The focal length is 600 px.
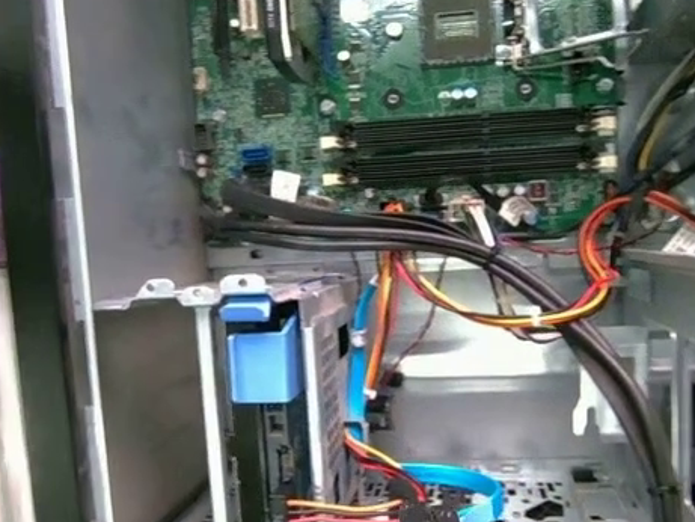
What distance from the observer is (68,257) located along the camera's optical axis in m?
0.224

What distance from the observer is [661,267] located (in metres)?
0.258

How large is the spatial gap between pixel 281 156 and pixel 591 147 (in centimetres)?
17.6

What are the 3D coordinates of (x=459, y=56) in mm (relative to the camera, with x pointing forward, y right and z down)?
(338, 63, -115)

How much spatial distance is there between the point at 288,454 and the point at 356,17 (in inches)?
9.81

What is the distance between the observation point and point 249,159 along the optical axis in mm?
359

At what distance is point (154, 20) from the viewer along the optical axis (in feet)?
1.108

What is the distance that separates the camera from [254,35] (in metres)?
0.359

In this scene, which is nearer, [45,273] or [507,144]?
[45,273]

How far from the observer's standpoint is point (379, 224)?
28.8cm

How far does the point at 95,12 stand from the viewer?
28.7 cm

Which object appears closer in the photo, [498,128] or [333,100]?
[498,128]

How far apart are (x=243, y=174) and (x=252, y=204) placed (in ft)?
0.242

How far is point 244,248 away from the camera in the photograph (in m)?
0.380

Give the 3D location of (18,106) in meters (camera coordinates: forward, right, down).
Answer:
(0.218, -0.114, -0.053)

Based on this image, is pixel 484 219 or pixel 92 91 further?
pixel 484 219

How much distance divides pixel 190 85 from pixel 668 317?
29.5 cm

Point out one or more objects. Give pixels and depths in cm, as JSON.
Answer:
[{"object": "disk", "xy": [267, 448], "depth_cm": 22.7}]
